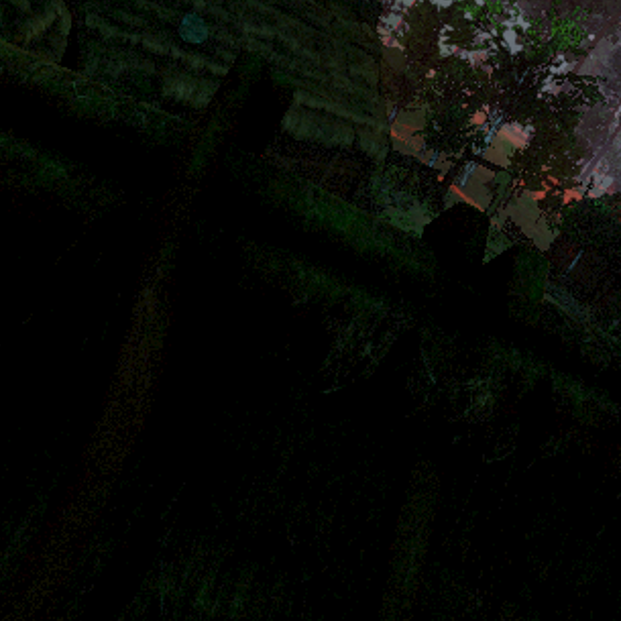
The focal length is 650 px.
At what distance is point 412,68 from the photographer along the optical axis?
4743 cm

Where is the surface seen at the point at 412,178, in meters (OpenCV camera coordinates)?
(5.85, -7.79, 36.42)

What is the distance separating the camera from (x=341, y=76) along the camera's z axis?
22106 millimetres

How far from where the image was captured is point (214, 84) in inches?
709

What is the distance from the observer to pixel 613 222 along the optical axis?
31562 mm

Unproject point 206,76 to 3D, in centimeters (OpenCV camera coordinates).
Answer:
(-292, -666, 1786)

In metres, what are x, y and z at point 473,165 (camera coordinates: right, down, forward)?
(11.40, -10.28, 43.69)

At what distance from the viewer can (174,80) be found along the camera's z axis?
1701 cm

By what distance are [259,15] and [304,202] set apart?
760 inches

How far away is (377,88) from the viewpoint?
79.2ft

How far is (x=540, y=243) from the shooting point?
43.2 meters

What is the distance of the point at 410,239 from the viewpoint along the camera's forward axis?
280 centimetres

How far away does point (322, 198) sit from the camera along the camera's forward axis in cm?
266
